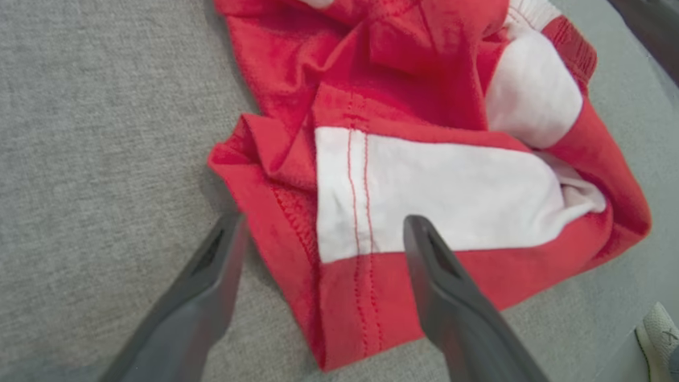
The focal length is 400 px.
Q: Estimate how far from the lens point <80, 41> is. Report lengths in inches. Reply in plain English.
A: 4.5 inches from the camera.
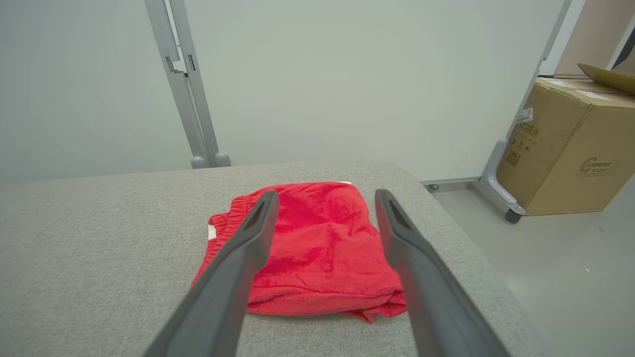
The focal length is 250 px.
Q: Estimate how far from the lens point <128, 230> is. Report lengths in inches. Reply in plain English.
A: 10.2 inches from the camera.
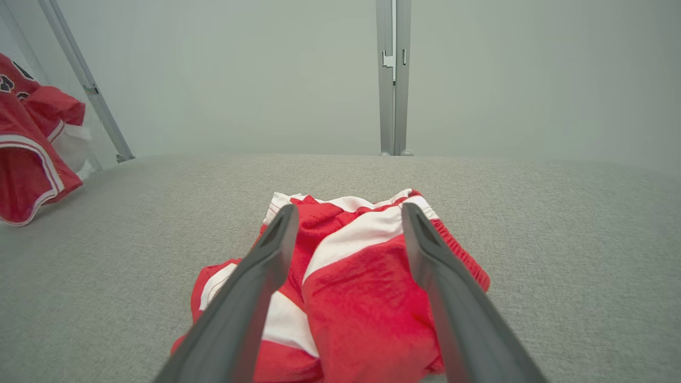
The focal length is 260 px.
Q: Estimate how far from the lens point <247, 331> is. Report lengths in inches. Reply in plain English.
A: 2.5 inches from the camera.
